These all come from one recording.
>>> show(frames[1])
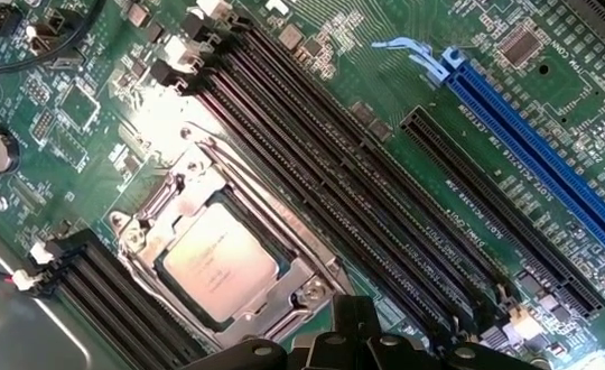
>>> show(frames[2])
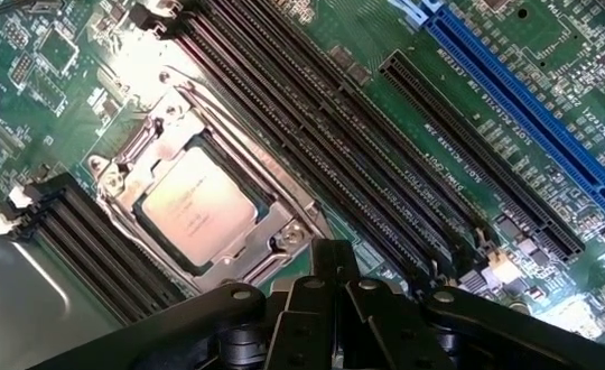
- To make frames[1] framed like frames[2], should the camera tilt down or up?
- Down
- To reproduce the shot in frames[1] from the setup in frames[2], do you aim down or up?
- Up
